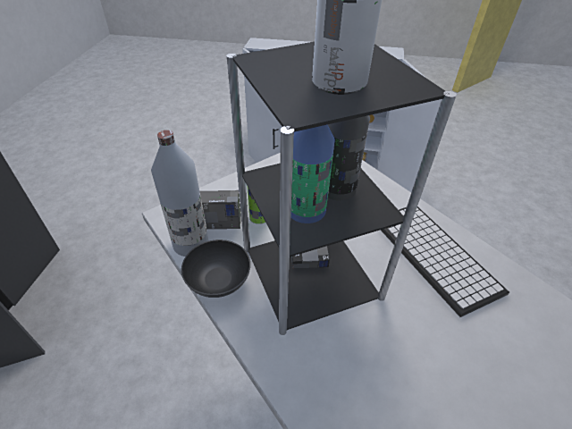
Query: What's the straight distance from the bottle at (311,173) over to the box at (221,209)?
Result: approx. 39.1 cm
Query: Could you tell me how far apart pixel (536,397) and the keyboard at (447,265) really are?
Result: approx. 28.3 cm
Query: How far are pixel (72,387) and pixel (532,294) from each other?
Result: approx. 166.0 cm
